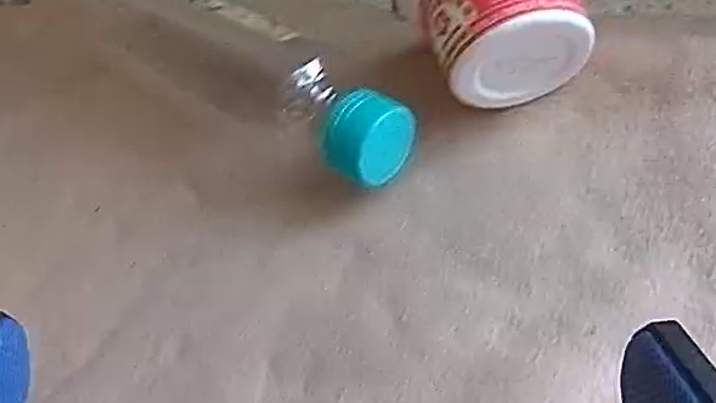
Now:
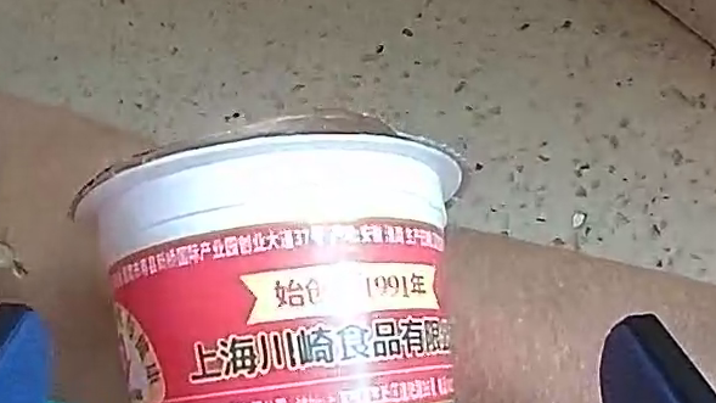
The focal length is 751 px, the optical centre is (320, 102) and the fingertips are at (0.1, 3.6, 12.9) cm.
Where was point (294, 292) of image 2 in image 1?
out of view
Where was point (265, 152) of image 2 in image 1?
out of view
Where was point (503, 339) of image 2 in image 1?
[604, 47]
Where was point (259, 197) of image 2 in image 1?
out of view
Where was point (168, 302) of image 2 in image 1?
out of view
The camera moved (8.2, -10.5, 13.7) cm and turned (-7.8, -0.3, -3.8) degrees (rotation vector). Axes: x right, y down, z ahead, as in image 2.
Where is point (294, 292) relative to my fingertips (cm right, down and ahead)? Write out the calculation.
Match in image 1: out of view, so can't triangulate
Depth ≈ 10.8 cm
Right of the camera = (x - centre x) * depth / focal length = (294 - 320) * 10.8 / 751 = -0.4 cm
Down from the camera = (y - centre y) * depth / focal length = (292 - 102) * 10.8 / 751 = 2.7 cm
Offset = (right, down, depth) - fingertips = (-0.4, 2.7, 10.8) - (0.1, 3.6, 12.9) = (-0.5, -0.9, -2.1) cm
Would the fingertips close on that exact spot? maybe
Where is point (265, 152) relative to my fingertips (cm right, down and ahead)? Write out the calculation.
Match in image 1: out of view, so can't triangulate
Depth ≈ 11.2 cm
Right of the camera = (x - centre x) * depth / focal length = (265 - 320) * 11.2 / 751 = -0.8 cm
Down from the camera = (y - centre y) * depth / focal length = (152 - 102) * 11.2 / 751 = 0.7 cm
Offset = (right, down, depth) - fingertips = (-0.8, 0.7, 11.2) - (0.1, 3.6, 12.9) = (-0.9, -2.9, -1.7) cm
Would the fingertips close on that exact spot? no
